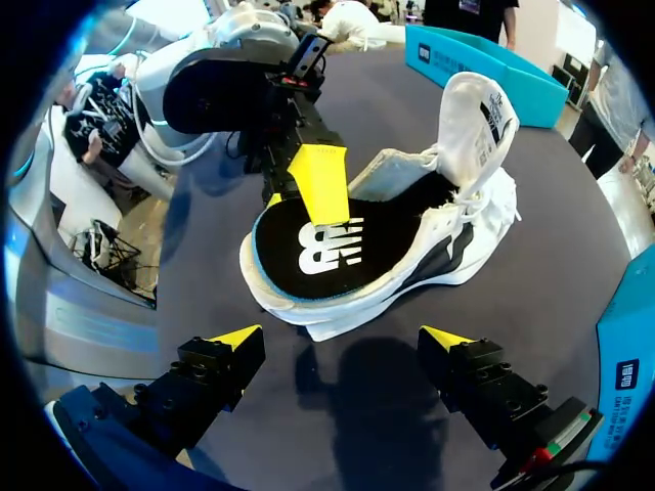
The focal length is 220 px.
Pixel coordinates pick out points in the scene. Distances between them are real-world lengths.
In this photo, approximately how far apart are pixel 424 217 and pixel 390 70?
22.59 inches

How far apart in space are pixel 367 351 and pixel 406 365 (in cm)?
4.1

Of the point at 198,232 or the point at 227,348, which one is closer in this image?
the point at 227,348

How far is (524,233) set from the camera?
0.206 m

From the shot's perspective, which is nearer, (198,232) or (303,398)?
(303,398)

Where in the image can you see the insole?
[317, 252]

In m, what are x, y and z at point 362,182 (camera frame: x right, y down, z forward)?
(0.014, -0.047, 0.142)

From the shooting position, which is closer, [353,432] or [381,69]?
[353,432]

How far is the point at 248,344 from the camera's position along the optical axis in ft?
0.293

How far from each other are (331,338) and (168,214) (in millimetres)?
379

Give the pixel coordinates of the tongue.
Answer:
(479, 108)

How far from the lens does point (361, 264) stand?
0.126 m

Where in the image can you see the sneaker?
(450, 224)

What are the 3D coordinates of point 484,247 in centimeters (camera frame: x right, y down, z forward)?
(13.3, -0.4, 17.0)

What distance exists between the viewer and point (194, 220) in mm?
289

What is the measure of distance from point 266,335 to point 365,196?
0.170 m

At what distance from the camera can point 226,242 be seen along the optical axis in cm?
26.0

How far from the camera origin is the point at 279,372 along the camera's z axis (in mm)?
189

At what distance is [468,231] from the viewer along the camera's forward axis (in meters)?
0.155

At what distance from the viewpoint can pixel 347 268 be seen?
12.3 cm
